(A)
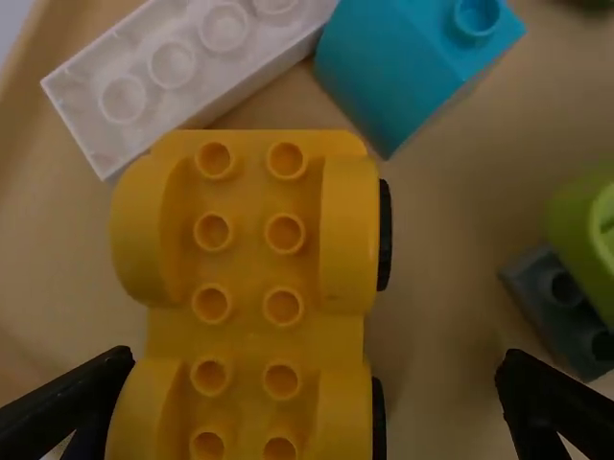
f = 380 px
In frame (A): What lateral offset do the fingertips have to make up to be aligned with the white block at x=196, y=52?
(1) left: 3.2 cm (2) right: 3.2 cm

(1) left: 3.2 cm

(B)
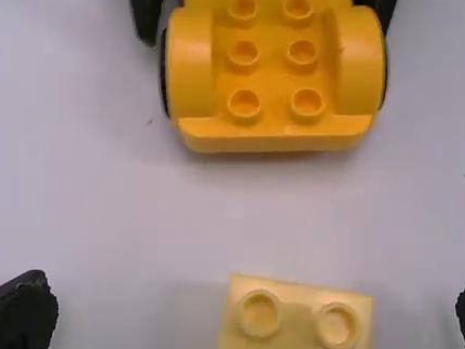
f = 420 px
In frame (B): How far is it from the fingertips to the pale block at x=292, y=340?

1.2 cm

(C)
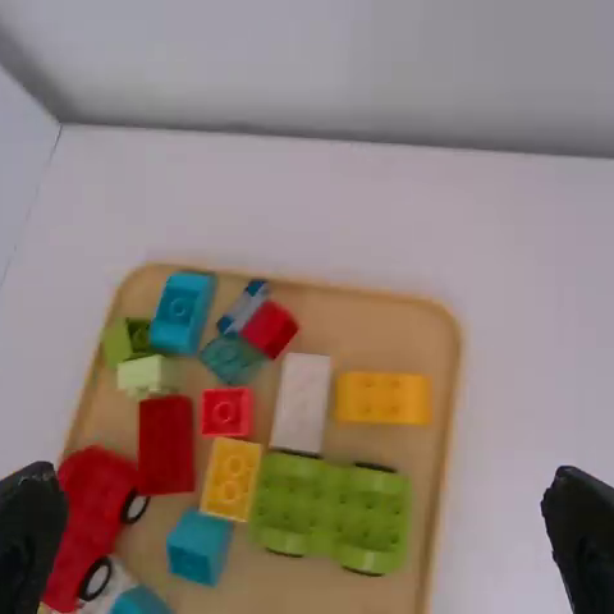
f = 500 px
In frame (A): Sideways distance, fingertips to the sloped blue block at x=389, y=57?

Right: 1.6 cm

